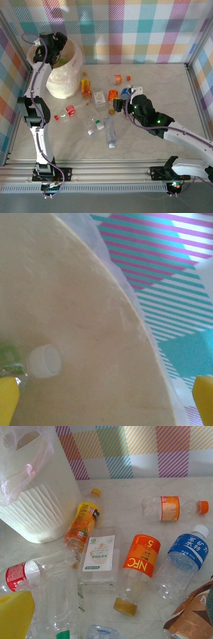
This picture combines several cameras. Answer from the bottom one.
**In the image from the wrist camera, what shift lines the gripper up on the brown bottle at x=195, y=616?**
Right: 10.6 cm; down: 13.8 cm

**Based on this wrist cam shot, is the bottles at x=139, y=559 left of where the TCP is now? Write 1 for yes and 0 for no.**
0

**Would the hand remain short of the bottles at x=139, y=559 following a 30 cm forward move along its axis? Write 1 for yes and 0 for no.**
0

